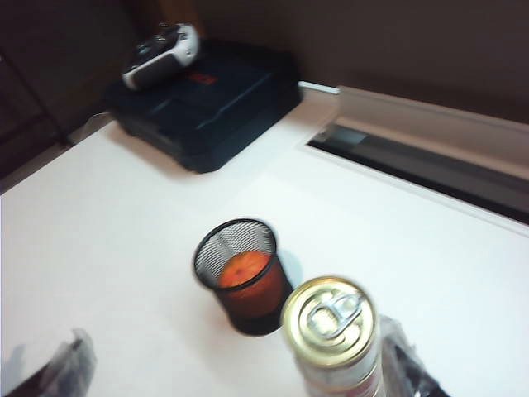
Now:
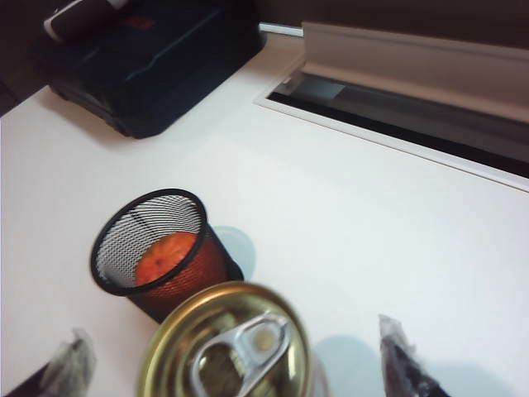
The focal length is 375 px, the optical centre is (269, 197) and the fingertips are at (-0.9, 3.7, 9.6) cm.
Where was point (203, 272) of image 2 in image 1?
[272, 281]
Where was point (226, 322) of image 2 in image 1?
[326, 297]
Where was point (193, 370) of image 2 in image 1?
[310, 319]
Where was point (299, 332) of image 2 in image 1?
[368, 302]
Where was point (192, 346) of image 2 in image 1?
[306, 308]
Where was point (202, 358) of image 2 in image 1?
[314, 313]
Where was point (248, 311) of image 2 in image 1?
[338, 291]
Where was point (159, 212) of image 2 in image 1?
[238, 235]
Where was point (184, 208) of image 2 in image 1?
[258, 233]
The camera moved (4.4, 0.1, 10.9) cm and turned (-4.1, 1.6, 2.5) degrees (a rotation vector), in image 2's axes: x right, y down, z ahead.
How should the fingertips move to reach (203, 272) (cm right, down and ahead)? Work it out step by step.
Same point in image 1: (272, 281)
Lens distortion: small
With the camera's turn undone = (272, 281) rotated by (4.1, -1.6, -2.5) degrees = (265, 253)
Disparity in x = 265 - 203 = 62 px
Pixels from centre = 265 - 269 = -4 px
Depth = (focal length · move right - pixels from centre · move ahead) / disparity = (375 · 4.4 - (-4) · 10.9) / 62 = (1650 - (-43.6)) / 62 = 1693.6 / 62 = 27.3 cm
Right of the camera = (x - centre x) · depth / focal length = (203 - 269) · 27.3 / 375 = -4.8 cm
Down from the camera = (y - centre y) · depth / focal length = (272 - 197) · 27.3 / 375 = 5.5 cm
Offset = (right, down, depth) - fingertips = (-4.8, 5.5, 27.3) - (-0.9, 3.7, 9.6) = (-3.9, 1.8, 17.7) cm
Between the fingers? no
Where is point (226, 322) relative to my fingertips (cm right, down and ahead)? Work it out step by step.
Same point in image 1: (326, 297)
Lens distortion: small
With the camera's turn undone = (326, 297) rotated by (4.1, -1.6, -2.5) degrees = (318, 266)
Disparity in x = 318 - 226 = 92 px
Pixels from centre = 318 - 269 = 49 px
Depth = (focal length · move right - pixels from centre · move ahead) / disparity = (375 · 4.4 - 49 · 10.9) / 92 = (1650 - 534.1) / 92 = 1115.9 / 92 = 12.1 cm
Right of the camera = (x - centre x) · depth / focal length = (226 - 269) · 12.1 / 375 = -1.4 cm
Down from the camera = (y - centre y) · depth / focal length = (322 - 197) · 12.1 / 375 = 4.0 cm
Offset = (right, down, depth) - fingertips = (-1.4, 4.0, 12.1) - (-0.9, 3.7, 9.6) = (-0.5, 0.3, 2.5) cm
Between the fingers? no
